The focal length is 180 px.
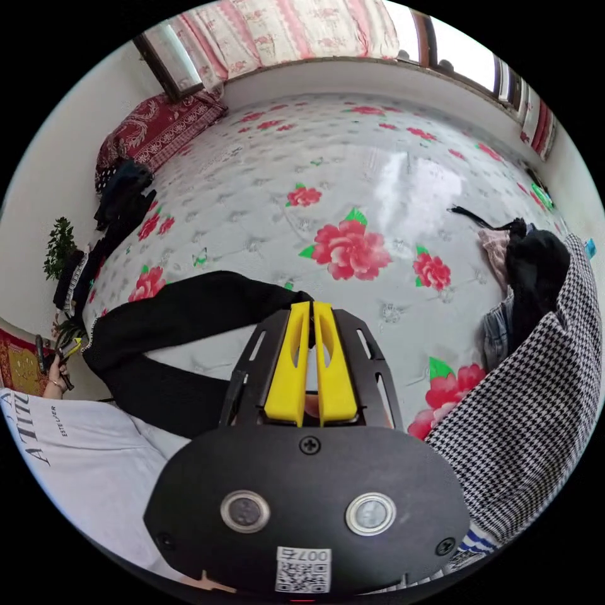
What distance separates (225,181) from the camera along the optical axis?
0.513 m

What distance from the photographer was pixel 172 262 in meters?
0.430

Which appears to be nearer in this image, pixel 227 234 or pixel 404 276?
pixel 404 276

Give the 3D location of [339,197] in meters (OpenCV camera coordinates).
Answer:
(0.090, -0.279, 0.391)

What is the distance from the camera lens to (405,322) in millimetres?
284

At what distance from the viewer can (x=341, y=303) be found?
0.312 m

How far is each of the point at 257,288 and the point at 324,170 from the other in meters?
0.419

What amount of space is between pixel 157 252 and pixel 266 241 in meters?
0.427

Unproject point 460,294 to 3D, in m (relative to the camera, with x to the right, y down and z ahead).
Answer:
(0.321, -0.028, 0.277)

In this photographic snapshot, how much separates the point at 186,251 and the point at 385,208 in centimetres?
54.2

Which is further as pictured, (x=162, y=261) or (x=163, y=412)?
(x=162, y=261)

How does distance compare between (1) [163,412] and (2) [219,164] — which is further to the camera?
(2) [219,164]

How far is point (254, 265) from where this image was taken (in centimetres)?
36.8

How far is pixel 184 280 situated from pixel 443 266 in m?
0.605

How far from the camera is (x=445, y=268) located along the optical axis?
0.977 feet

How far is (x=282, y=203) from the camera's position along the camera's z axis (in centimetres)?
41.4

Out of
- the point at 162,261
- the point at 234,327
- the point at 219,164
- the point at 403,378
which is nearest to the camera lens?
the point at 403,378

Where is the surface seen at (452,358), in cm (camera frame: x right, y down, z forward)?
(27.2, 9.1, 24.9)

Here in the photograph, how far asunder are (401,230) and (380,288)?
6.29 inches

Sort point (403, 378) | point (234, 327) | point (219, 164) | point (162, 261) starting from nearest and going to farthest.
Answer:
point (403, 378) < point (234, 327) < point (162, 261) < point (219, 164)

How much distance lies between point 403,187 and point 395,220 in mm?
149

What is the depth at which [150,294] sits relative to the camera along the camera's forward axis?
0.413 meters

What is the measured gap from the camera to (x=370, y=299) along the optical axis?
1.004ft
